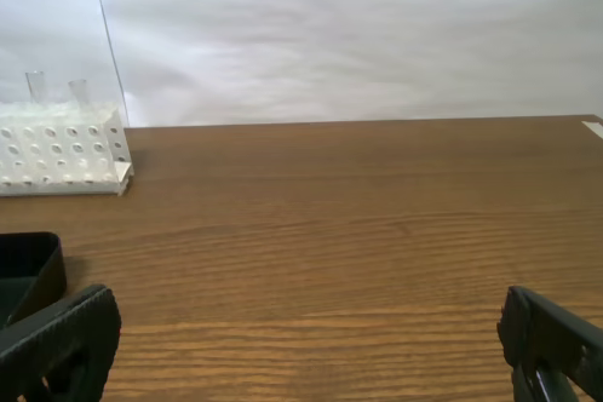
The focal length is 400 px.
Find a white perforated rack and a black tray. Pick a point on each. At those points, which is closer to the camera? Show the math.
White perforated rack: pixel (17, 148), depth ≈ 41.7 cm
Black tray: pixel (7, 269), depth ≈ 33.0 cm
Depths: 33.0 < 41.7
Closer: black tray
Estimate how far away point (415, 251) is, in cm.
37.8
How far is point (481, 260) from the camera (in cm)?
36.8
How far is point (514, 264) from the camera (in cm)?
36.3
